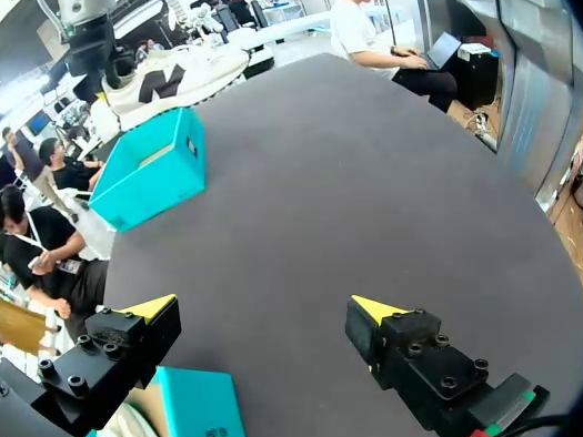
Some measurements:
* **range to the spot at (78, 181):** 52 inches.
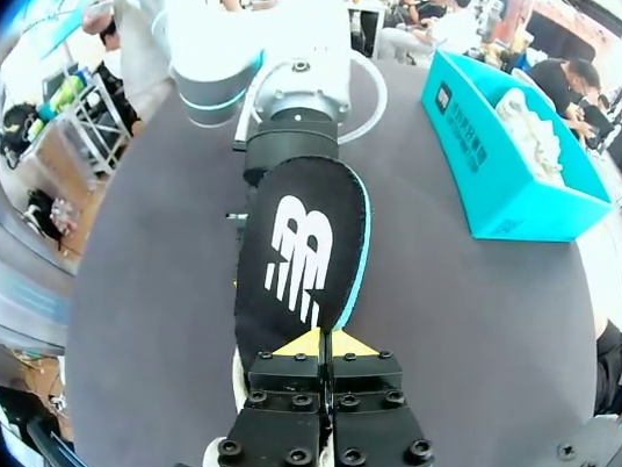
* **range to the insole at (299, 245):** 5 inches.
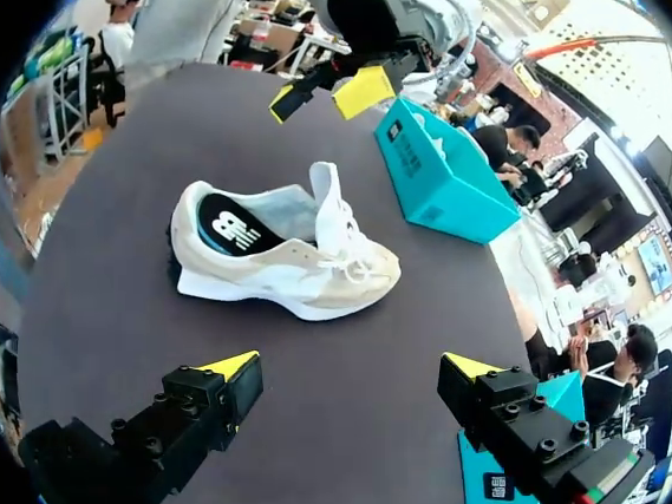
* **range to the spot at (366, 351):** 12 inches.
